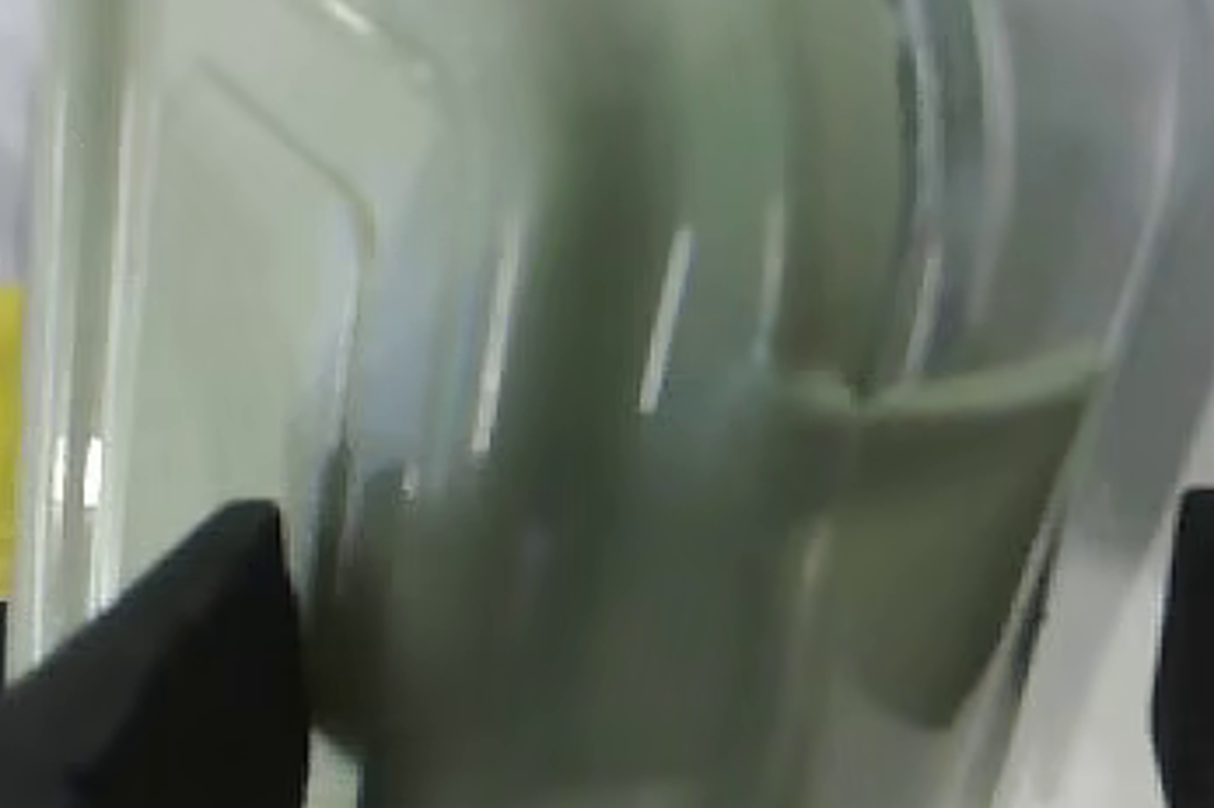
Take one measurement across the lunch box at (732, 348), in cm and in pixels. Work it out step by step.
True size ≈ 9.9 cm
Edges: (27, 299), (1207, 381)
Size in the image = √((1207 - 27)² + (381 - 299)²) = 1183 px
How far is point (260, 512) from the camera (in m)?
0.113
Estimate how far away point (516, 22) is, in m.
0.089
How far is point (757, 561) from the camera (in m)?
0.091
